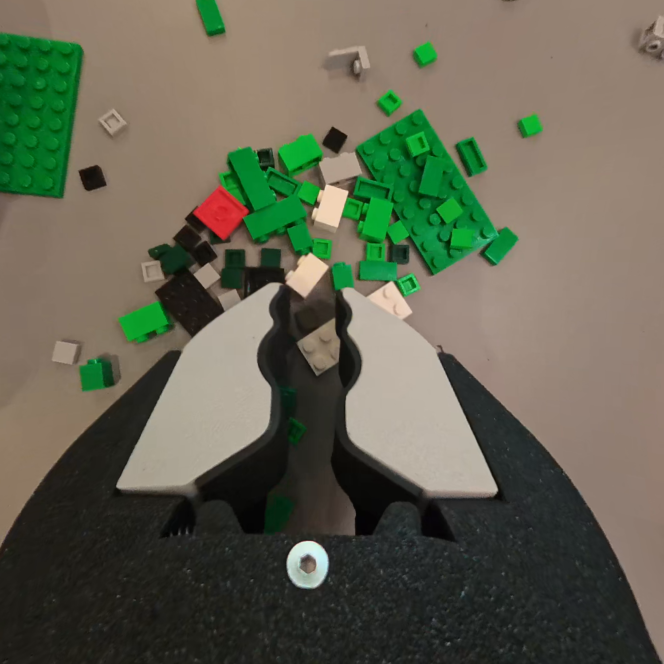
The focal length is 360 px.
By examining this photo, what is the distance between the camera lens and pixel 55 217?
0.442 ft

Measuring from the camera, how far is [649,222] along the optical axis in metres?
0.17

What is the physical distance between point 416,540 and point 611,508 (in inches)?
6.28

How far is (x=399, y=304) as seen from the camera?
14.9 cm

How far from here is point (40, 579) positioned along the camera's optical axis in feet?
0.16

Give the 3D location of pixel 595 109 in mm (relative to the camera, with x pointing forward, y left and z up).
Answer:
(169, -121, 104)

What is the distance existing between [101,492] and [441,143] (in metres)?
0.17

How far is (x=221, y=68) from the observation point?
0.14 metres

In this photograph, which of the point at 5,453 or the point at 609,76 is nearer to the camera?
the point at 5,453

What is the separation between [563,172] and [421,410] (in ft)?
0.50

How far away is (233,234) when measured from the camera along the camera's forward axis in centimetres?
14.4

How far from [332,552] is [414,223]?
0.430 ft

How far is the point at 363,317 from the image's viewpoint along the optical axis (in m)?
0.11

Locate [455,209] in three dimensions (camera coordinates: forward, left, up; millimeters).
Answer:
(148, -50, 51)

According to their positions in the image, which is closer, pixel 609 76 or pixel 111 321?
pixel 111 321

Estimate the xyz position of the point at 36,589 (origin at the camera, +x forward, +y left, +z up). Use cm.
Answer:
(4.9, 4.1, -3.6)

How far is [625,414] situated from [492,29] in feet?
0.60

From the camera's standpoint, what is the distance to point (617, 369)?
167 mm

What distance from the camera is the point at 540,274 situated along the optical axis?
163 mm

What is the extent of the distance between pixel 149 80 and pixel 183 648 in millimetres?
184
